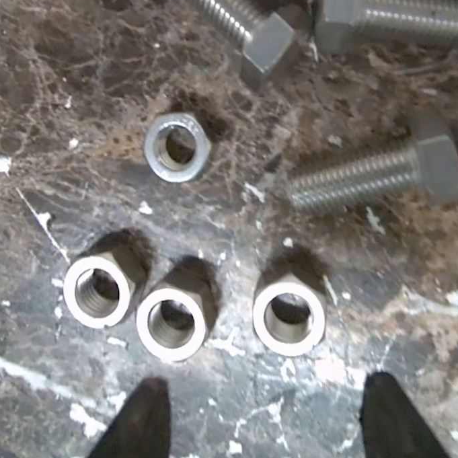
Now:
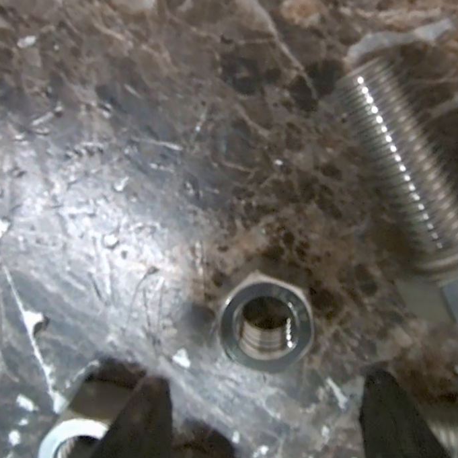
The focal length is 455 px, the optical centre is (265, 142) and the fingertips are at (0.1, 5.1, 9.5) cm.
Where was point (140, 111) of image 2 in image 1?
[65, 49]
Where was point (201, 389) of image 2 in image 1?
[165, 226]
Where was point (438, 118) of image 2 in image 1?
out of view
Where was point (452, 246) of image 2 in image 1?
[252, 30]
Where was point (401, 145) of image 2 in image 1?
out of view
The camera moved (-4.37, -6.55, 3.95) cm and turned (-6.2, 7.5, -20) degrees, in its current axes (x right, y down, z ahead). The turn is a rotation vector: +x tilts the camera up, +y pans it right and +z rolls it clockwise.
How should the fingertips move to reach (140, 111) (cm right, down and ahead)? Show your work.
In image 1: (65, 49)
Lens distortion: small
Corrected for the turn = (65, 49) rotated by (6.2, -7.5, 20) degrees = (40, -92)
Disparity in y = -92 - 111 = -203 px
Pixels from centre = -92 - 142 = -234 px
Depth = (focal length * move down - pixels from centre * move ahead) / disparity = (455 * (-6.55) - (-234) * 3.95) / (-203) = (-2980.25 - (-924.3)) / (-203) = -2055.95 / (-203) = 10.1 cm
Right of the camera = (x - centre x) * depth / focal length = (140 - 265) * 10.1 / 455 = -2.8 cm
Down from the camera = (y - centre y) * depth / focal length = (111 - 142) * 10.1 / 455 = -0.7 cm
From the fingertips = (right, down, depth) - fingertips = (-2.8, -0.7, 10.1) - (0.1, 5.1, 9.5) = (-2.9, -5.8, 0.6) cm
Would closing now pinch that exact spot? no
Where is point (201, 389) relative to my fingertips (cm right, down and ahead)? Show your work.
In image 1: (165, 226)
Lens distortion: small
Corrected for the turn = (165, 226) rotated by (6.2, -7.5, 20) degrees = (88, 128)
Disparity in y = 128 - 389 = -261 px
Pixels from centre = 128 - 142 = -14 px
Depth = (focal length * move down - pixels from centre * move ahead) / disparity = (455 * (-6.55) - (-14) * 3.95) / (-261) = (-2980.25 - (-55.3)) / (-261) = -2924.95 / (-261) = 11.2 cm
Right of the camera: about -1.6 cm
Down from the camera: about 5.7 cm
From the fingertips = (right, down, depth) - fingertips = (-1.6, 5.7, 11.2) - (0.1, 5.1, 9.5) = (-1.7, 0.6, 1.7) cm
Would closing now pinch that exact spot? maybe
